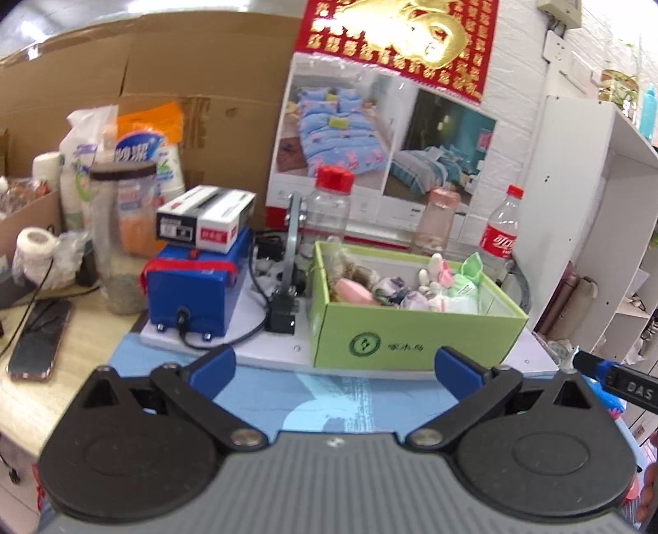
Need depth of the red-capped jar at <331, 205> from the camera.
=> 17.4 inches
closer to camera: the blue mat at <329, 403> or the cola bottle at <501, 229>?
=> The blue mat
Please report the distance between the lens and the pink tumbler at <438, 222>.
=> 18.8 inches
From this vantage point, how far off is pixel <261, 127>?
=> 19.1 inches
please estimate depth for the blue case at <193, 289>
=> 12.3 inches
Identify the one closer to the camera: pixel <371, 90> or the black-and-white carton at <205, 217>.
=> The black-and-white carton at <205, 217>
